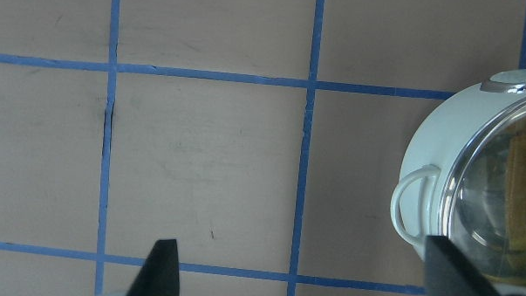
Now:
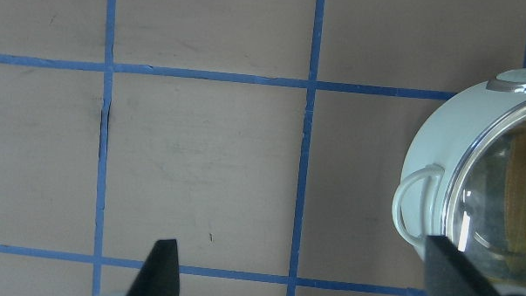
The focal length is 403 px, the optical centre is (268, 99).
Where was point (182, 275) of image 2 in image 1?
[184, 273]
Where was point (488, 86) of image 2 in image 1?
[481, 88]
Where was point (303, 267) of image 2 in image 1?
[303, 265]
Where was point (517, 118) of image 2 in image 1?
[511, 117]
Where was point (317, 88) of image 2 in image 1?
[317, 88]
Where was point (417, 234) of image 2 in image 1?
[415, 234]
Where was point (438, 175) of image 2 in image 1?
[434, 176]
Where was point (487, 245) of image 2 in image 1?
[486, 244]
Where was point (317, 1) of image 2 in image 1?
[317, 2]
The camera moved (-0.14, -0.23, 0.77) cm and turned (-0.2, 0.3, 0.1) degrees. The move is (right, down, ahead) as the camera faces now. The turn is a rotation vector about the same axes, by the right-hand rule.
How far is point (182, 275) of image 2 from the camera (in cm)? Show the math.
Same point in image 1: (184, 273)
Lens distortion: small
Corrected for the turn = (184, 273) rotated by (0.2, -0.3, -0.1) degrees = (182, 272)
Shift in y = 272 − 275 = -3 px, too small to triangulate
Depth ≈ 49.3 cm
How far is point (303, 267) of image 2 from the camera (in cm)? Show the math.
Same point in image 1: (303, 265)
Lens distortion: small
Corrected for the turn = (303, 265) rotated by (0.2, -0.3, -0.1) degrees = (301, 263)
Shift in y = 263 − 267 = -4 px, too small to triangulate
Depth ≈ 48.6 cm
